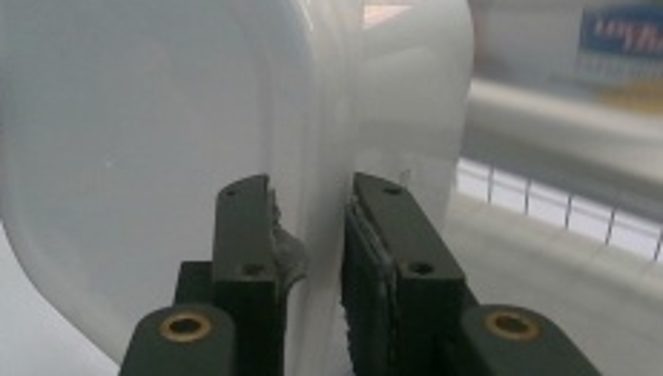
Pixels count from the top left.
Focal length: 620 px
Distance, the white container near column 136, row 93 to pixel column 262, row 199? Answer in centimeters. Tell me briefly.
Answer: approx 6 centimetres
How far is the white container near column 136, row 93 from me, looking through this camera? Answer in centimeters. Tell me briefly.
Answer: Estimated at 15 centimetres.
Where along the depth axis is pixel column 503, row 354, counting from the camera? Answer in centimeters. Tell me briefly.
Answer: Depth: 7 centimetres.
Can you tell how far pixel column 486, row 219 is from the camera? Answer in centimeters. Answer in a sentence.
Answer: The depth is 42 centimetres.
